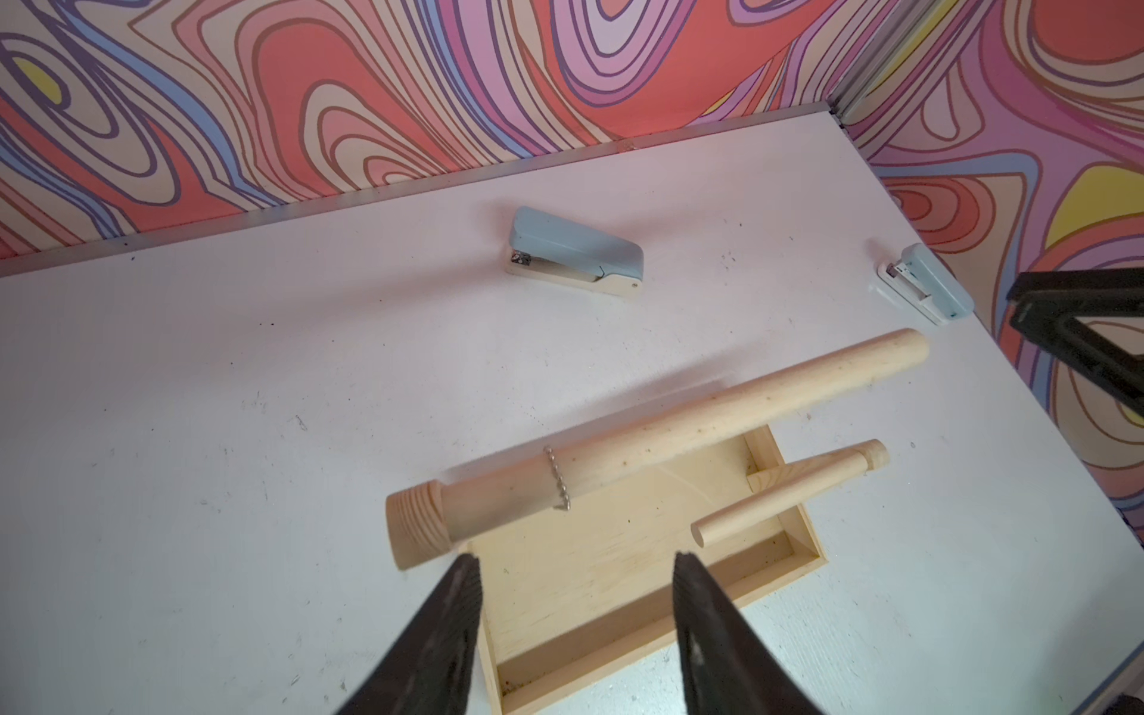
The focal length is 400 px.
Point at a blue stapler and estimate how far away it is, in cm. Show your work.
Location: (562, 251)
Edge pixels: (510, 238), (642, 267)
Size in pixels = sqrt((642 - 510)^2 + (267 - 238)^2) = 135 px
Real size ≈ 14.1 cm
Depth = focal length * real size / size in pixels = 400 * 14.1 / 135 = 41.8 cm
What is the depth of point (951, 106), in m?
0.559
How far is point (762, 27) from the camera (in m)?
0.511
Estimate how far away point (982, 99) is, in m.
0.526
